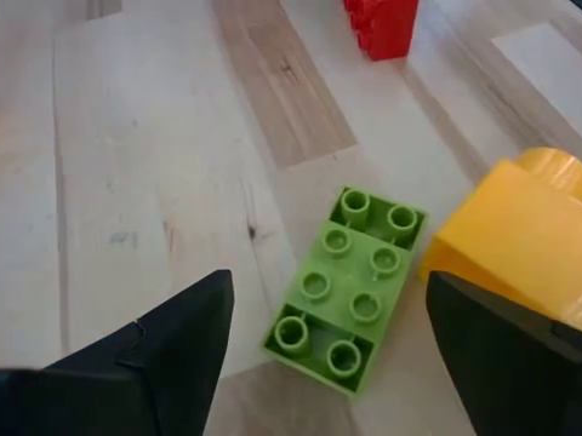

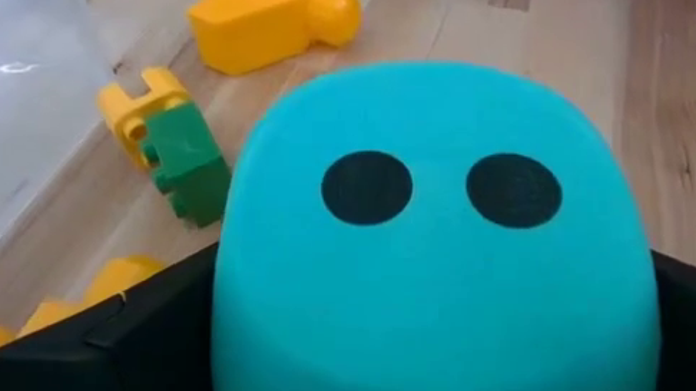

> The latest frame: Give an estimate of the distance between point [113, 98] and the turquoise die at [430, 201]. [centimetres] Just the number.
15.3
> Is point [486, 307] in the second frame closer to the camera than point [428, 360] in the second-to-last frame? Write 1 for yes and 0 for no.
1
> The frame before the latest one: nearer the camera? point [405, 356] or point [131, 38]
point [405, 356]
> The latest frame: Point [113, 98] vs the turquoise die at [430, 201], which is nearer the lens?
turquoise die at [430, 201]
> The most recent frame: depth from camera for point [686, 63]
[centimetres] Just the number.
21.4
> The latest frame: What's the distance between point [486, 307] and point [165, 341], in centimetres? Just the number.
4.8
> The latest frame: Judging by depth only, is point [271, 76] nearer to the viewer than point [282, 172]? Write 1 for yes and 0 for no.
0
